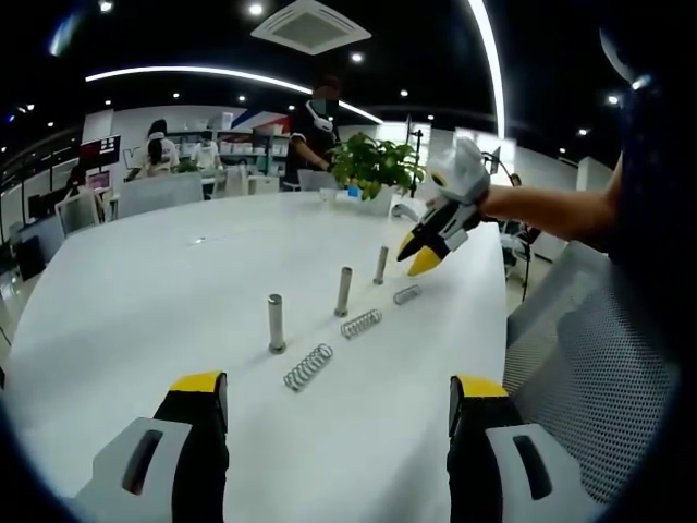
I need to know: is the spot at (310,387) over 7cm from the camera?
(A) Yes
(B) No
A

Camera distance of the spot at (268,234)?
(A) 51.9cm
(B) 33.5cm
A

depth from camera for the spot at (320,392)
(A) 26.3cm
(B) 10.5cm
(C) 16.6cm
C

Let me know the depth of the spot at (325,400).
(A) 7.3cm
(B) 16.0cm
B

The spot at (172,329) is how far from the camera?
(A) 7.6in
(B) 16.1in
A

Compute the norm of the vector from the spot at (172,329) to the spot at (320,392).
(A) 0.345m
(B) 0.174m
B

